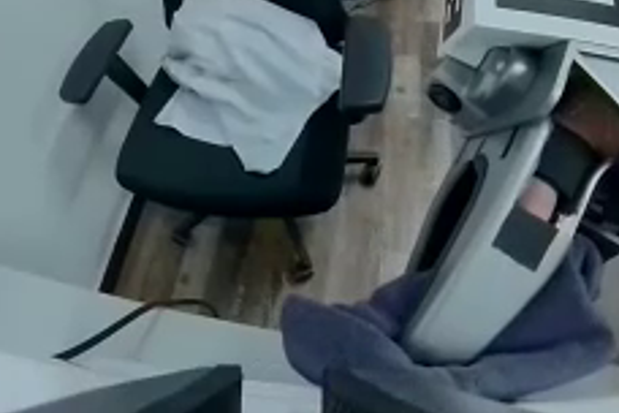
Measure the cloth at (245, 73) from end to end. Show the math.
Physical span ≈ 34.2 cm
Edges: (209, 141), (279, 9)
Span in the image = √((279 − 209)² + (141 − 9)²) = 149 px
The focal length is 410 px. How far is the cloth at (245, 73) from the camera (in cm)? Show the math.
Depth = focal length × physical span ÷ span in the image = 410 × 34.2 ÷ 149 = 94.1 cm
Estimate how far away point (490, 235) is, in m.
0.128
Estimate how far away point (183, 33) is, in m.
0.915
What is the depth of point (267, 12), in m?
0.896
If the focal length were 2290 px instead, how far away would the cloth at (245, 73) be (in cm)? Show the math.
Depth = focal length × physical span ÷ span in the image = 2290 × 34.2 ÷ 149 = 525.6 cm
